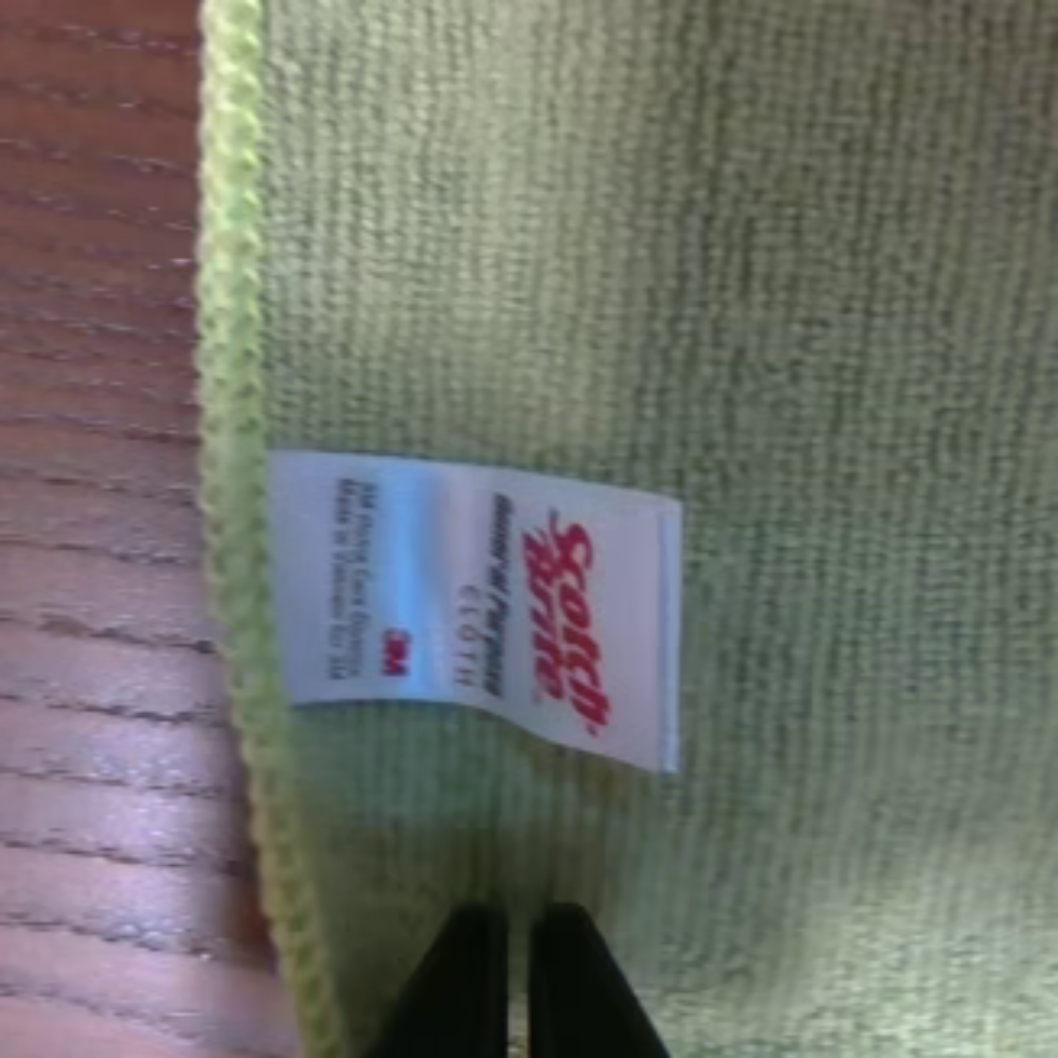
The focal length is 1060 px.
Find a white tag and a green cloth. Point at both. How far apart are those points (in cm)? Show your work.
White tag: at (477, 584), depth ≈ 9.3 cm
Green cloth: at (1024, 289), depth ≈ 9.1 cm
Difference in the image plane ≈ 5.4 cm
Depth difference = 9.3 - 9.1 = 0.2 cm
Distance = √(difference in the image plane² + depth difference²) = √(5.4² + 0.2²) = 5.4 cm
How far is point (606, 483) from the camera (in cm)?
9.2
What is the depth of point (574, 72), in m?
0.087
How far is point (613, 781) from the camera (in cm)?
9.6
